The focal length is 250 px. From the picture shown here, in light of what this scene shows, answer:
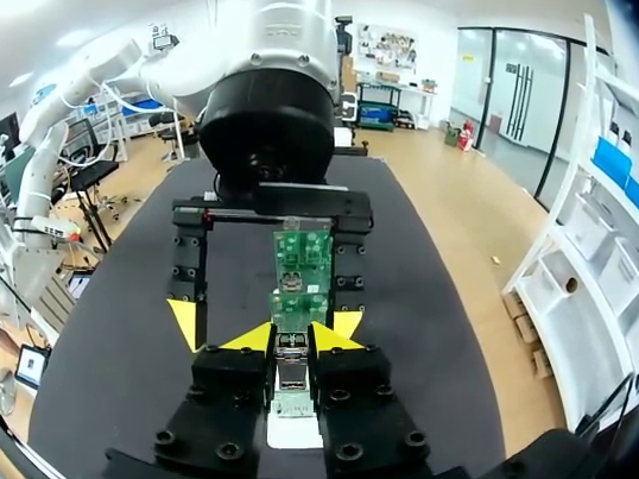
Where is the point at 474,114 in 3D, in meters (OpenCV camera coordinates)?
(2.704, -2.099, 3.311)

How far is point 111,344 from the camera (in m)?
0.254

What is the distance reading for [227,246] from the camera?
43.9 cm

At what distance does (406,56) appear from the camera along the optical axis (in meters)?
3.101

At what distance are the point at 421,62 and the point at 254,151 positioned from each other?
457.4cm

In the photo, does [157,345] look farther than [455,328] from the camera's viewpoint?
No

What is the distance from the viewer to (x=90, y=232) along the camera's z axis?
1526 millimetres

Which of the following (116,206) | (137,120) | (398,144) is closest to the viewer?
(116,206)

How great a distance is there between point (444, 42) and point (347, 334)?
4.895 meters

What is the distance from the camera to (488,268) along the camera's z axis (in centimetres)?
142.7

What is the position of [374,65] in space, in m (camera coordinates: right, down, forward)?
(0.923, -2.716, 3.202)

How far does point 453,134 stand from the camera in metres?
3.249

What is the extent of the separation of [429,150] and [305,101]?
345.0cm

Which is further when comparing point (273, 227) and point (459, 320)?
point (273, 227)

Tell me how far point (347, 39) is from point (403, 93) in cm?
239.2

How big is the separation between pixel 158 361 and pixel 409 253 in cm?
44.3

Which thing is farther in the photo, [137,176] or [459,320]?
[137,176]

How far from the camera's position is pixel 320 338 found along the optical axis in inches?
3.83

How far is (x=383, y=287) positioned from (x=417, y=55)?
14.421 feet

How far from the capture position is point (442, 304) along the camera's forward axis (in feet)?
1.161

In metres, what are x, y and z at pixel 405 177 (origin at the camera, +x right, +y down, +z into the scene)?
(0.849, -0.598, 2.310)

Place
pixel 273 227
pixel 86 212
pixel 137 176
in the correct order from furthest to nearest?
pixel 137 176 → pixel 86 212 → pixel 273 227

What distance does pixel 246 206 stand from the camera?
0.162m
